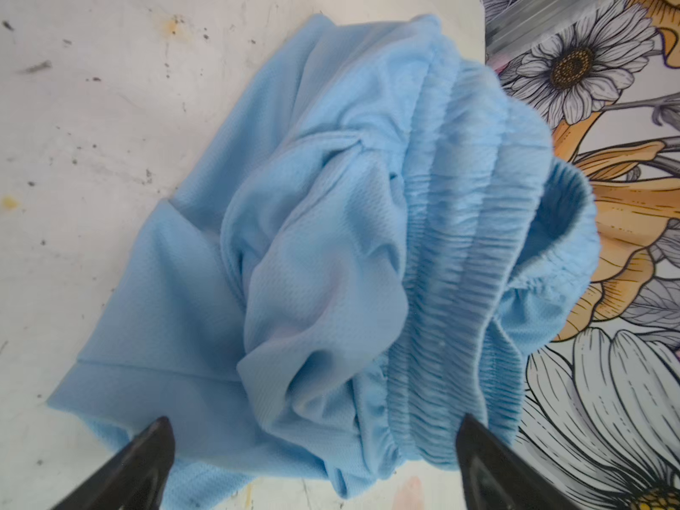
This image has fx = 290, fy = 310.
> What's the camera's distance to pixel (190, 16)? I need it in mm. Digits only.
143
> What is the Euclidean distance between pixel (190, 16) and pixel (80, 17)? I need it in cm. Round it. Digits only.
5
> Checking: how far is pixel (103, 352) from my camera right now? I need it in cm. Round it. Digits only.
10
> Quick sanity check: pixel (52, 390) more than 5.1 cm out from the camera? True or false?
true
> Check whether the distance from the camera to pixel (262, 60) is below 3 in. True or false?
false
